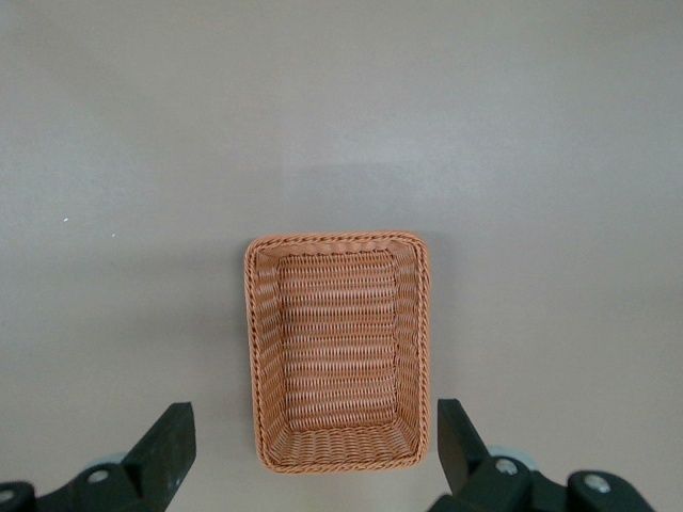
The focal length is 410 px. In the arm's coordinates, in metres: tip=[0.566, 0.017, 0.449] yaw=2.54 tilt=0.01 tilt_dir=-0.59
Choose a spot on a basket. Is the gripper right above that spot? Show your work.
Basket: at (337, 301)
Where the gripper would land: (338, 263)
Error right in the image ≈ -0.002 m
Error up in the image ≈ -0.056 m
Image right, in the arm's axes = (cos(yaw), sin(yaw)) = (cos(2.54), sin(2.54)) = (-0.824, 0.566)
Image up, in the arm's axes = (-sin(yaw), cos(yaw)) = (-0.566, -0.824)
Move = error right × image right + error up × image up = -0.002 × (-0.824, 0.566) + (-0.056) × (-0.566, -0.824) = (0.033, 0.045) m
Goal = tip + move = (0.566, 0.017) + (0.033, 0.045) = (0.599, 0.062) m
Distance to move = √(0.033² + 0.045²) = 0.056 m
Lined up (within 0.02 m)? 0.056 ≥ 0.02, so no
